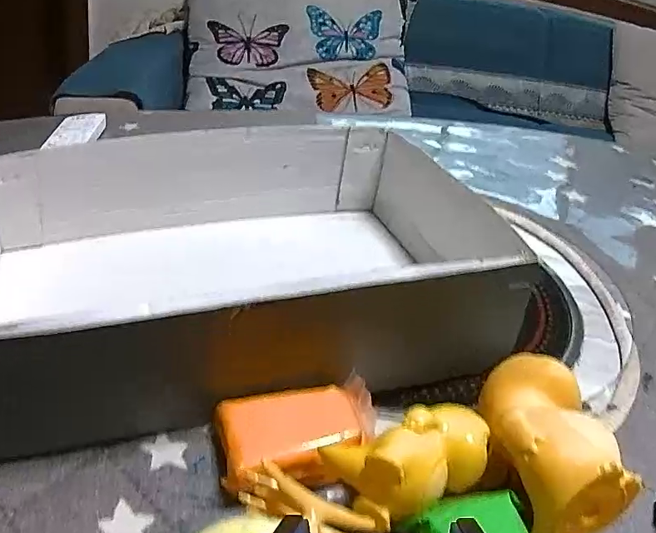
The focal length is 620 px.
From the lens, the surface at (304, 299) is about 25 centimetres away.
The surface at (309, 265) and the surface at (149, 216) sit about 12 centimetres from each other.
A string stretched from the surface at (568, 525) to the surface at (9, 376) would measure 23 centimetres.
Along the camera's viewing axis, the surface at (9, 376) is 22 centimetres out.
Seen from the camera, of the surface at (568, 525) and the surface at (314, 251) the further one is the surface at (314, 251).
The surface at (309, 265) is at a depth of 39 centimetres.
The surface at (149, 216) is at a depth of 41 centimetres.
